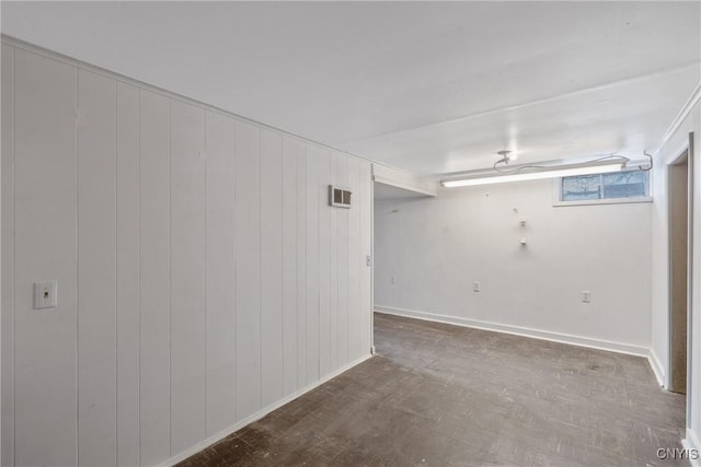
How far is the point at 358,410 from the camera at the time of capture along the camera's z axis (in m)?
2.59

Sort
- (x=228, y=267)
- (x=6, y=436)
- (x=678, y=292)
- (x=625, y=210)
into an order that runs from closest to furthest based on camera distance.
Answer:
(x=6, y=436)
(x=228, y=267)
(x=678, y=292)
(x=625, y=210)

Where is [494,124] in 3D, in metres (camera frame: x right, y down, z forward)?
(1.10, -0.83, 2.48)

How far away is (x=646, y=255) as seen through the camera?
373 centimetres

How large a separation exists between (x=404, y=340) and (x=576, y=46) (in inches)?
145

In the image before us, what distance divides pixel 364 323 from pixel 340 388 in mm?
876

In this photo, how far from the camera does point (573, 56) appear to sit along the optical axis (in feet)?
5.02

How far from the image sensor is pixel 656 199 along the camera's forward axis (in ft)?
11.3

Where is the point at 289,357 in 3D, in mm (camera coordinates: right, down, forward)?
(-513, 1045, 2746)

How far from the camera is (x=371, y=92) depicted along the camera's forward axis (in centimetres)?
193

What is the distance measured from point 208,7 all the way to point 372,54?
2.30ft

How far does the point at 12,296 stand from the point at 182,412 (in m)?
1.12

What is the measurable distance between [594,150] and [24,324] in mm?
4531

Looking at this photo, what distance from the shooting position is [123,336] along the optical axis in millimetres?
1760

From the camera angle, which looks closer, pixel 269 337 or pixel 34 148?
pixel 34 148

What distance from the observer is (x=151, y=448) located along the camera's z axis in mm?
1876

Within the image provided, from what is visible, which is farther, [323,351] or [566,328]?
[566,328]

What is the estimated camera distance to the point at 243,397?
2.37 meters

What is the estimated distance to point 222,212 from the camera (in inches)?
88.3

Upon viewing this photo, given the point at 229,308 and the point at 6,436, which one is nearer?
the point at 6,436

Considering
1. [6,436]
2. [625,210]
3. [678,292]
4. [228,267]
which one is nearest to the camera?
[6,436]

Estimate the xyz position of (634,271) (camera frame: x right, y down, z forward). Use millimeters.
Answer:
(3318, 447, 3795)

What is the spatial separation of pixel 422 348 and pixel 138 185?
3.48 metres
